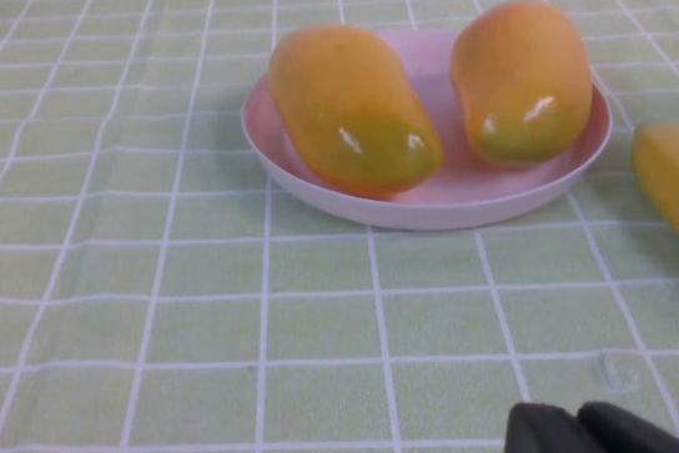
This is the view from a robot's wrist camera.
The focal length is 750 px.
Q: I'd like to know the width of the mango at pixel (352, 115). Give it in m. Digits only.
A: 0.062
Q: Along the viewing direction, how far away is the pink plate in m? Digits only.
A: 0.367
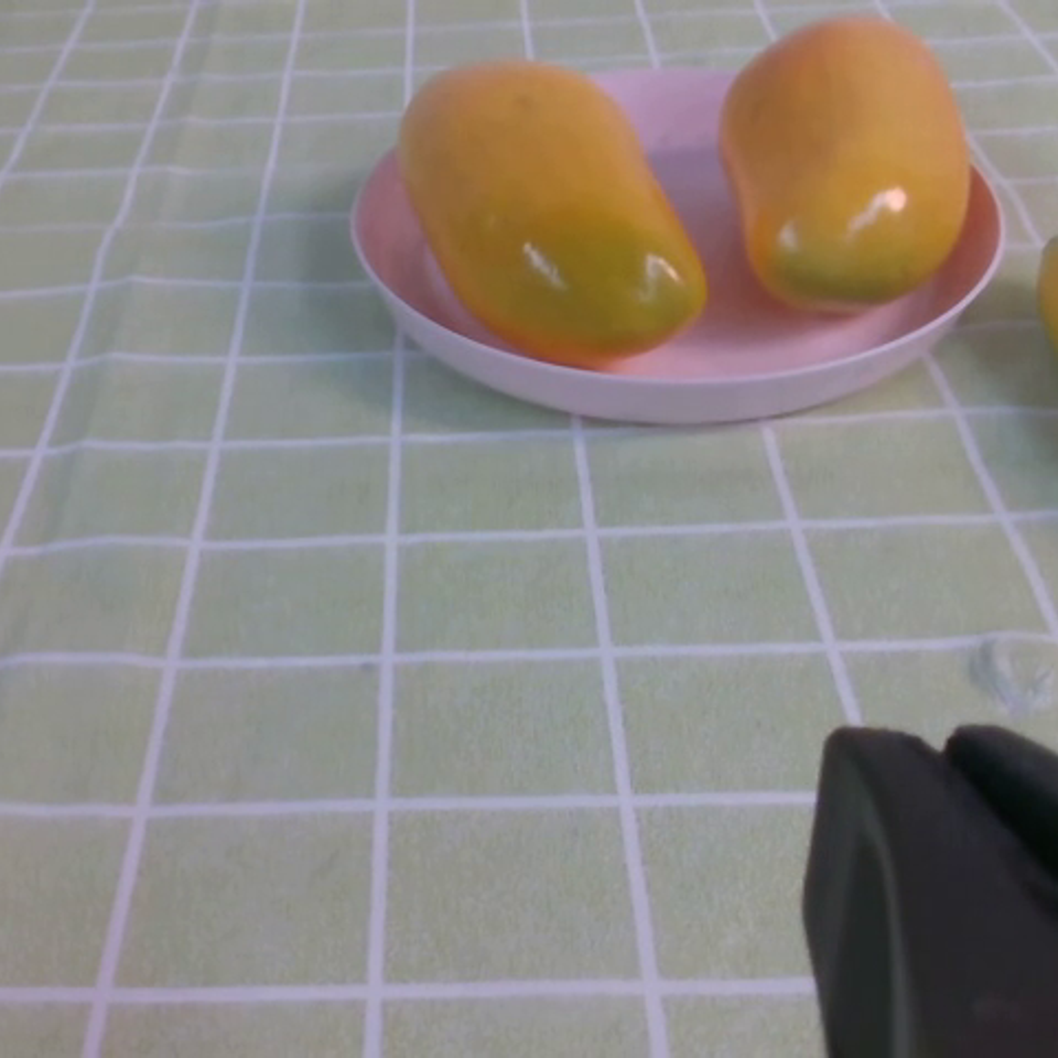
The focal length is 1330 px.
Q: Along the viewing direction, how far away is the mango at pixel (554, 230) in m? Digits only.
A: 0.336
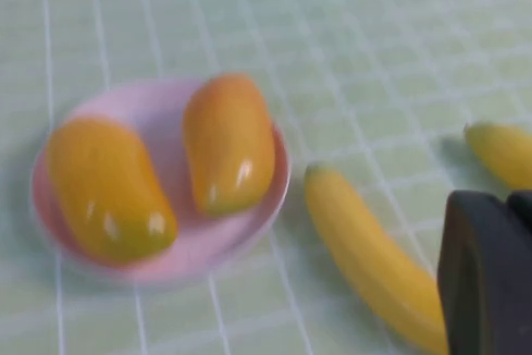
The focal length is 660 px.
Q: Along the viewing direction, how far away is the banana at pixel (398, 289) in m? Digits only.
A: 0.390
